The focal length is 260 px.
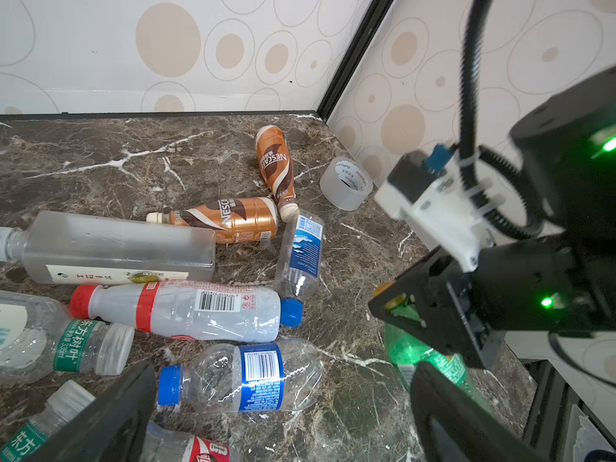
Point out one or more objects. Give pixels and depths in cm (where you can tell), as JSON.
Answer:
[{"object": "blue label", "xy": [246, 377], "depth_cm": 23.5}, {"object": "clear tape roll", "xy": [346, 184]}, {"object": "frosted bottle", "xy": [106, 248], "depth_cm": 23.7}, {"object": "red-capped bottle", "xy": [178, 308], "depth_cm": 24.3}]

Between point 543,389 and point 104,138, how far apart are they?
832mm

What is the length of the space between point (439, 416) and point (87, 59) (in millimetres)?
541

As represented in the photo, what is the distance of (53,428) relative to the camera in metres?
0.162

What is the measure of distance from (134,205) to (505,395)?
0.632 m

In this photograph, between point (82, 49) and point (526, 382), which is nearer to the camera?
point (82, 49)

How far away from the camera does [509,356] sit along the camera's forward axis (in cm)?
51.1

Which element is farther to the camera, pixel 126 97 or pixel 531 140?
pixel 126 97

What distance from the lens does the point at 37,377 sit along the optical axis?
184 mm

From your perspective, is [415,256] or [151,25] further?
[415,256]

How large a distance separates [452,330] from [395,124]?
1.794 ft

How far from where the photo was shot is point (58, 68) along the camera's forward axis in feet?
1.107

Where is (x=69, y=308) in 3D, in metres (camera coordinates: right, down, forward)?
(-0.226, 0.069, 0.221)

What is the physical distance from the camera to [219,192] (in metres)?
0.408

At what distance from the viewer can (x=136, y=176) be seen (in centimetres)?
35.3

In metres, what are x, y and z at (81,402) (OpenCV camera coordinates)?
(-0.171, 0.121, 0.177)

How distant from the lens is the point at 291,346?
0.931 ft

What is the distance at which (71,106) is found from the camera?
0.375m
